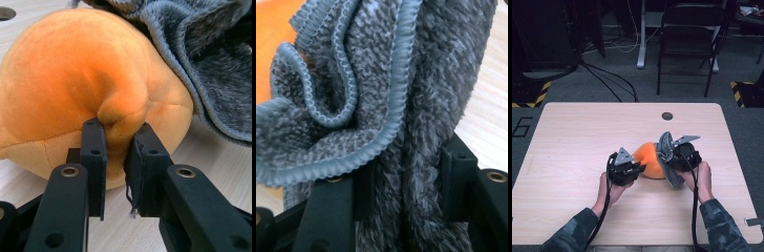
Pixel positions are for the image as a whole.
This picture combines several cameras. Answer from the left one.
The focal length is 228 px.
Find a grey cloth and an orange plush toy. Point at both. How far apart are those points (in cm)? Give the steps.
Grey cloth: at (218, 79), depth ≈ 16.0 cm
Orange plush toy: at (71, 79), depth ≈ 9.4 cm
Offset across the image ≈ 9.9 cm
Depth offset = 16.0 - 9.4 = 6.6 cm
Distance = sqrt(offset across the image^2 + depth offset^2) = sqrt(9.9^2 + 6.6^2) = 11.9 cm
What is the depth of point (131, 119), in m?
0.089
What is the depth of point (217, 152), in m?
0.212
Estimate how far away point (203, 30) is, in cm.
12.9
